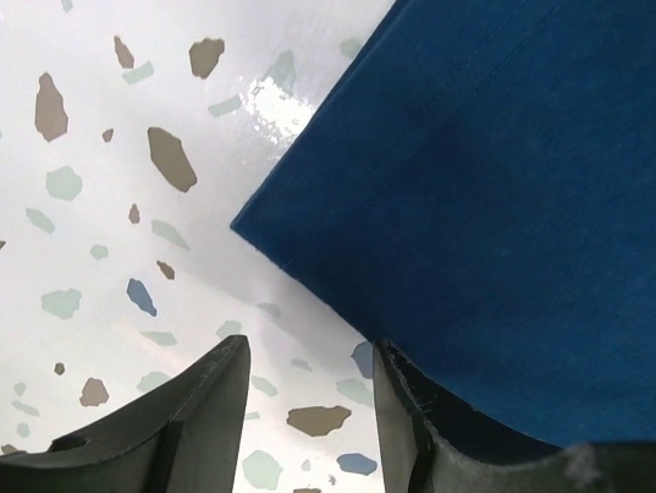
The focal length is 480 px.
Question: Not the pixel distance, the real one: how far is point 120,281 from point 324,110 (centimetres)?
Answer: 10.1 centimetres.

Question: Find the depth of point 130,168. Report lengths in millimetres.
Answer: 155 millimetres.

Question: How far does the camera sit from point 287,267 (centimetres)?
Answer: 15.6 centimetres.

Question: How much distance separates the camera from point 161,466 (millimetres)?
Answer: 70 millimetres.

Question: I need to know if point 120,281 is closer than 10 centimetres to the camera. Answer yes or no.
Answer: No.

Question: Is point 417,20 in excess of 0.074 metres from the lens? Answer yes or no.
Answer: Yes.

